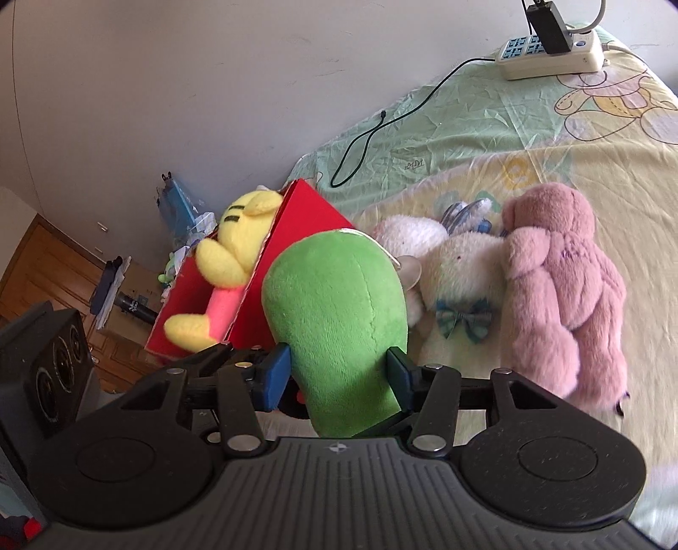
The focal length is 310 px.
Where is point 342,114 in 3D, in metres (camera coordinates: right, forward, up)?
(0.005, 0.646, 0.358)

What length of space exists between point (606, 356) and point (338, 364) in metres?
0.137

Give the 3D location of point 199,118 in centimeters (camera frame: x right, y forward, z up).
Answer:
(-38.4, 72.9, 42.8)

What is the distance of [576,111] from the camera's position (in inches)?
9.55

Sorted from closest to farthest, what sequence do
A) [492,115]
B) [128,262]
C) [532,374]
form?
1. [532,374]
2. [492,115]
3. [128,262]

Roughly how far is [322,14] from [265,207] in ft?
1.540

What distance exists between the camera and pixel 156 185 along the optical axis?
104.3 centimetres

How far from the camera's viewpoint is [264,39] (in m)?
0.509

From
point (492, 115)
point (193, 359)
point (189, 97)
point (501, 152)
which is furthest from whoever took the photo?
point (189, 97)

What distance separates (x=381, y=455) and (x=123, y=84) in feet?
3.457

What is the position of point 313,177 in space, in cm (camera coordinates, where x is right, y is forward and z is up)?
(-5.5, 64.1, 20.5)

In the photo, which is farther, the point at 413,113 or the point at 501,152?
the point at 413,113

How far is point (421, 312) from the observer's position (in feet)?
0.726

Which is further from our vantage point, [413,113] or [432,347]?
[413,113]

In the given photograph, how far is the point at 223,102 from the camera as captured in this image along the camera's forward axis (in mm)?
674

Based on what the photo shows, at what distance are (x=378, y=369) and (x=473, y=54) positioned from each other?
0.589 m

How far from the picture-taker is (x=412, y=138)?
45.4 centimetres

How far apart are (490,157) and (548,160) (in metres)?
0.069

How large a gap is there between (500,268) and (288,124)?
67.8 centimetres

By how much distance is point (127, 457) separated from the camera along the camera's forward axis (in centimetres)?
4.4

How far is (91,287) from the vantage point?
209.3 centimetres

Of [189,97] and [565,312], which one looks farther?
[189,97]

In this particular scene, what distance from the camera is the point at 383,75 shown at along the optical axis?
0.536 m
